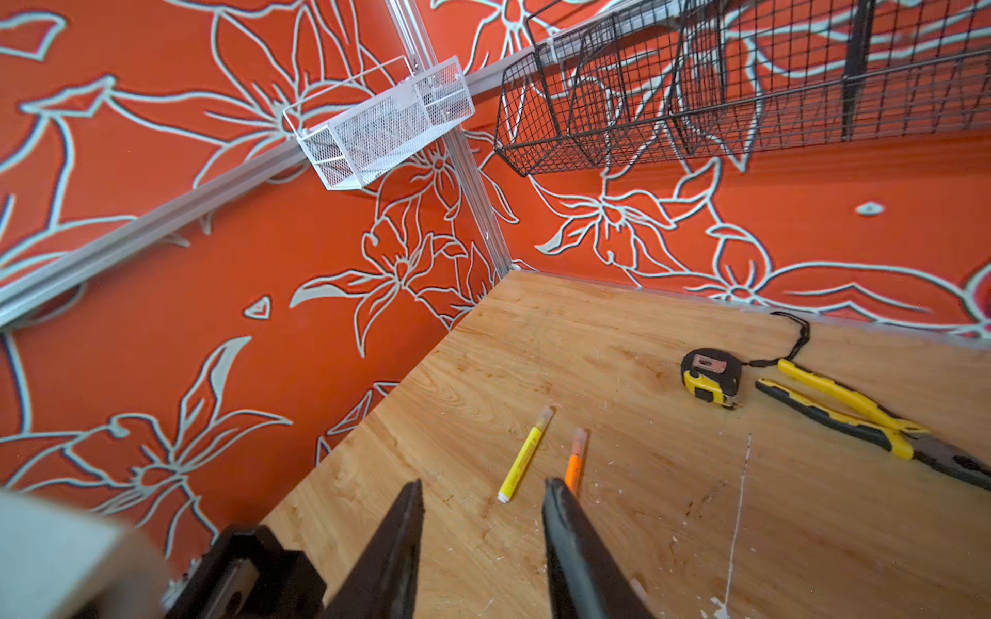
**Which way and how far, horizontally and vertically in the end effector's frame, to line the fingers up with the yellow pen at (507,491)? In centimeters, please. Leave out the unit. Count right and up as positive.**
3.3, -31.0

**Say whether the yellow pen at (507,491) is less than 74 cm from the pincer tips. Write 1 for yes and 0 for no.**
1

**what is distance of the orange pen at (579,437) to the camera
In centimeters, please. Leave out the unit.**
45.2

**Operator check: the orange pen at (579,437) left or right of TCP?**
right

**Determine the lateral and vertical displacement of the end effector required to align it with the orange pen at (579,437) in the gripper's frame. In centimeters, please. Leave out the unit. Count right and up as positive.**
12.9, -26.6

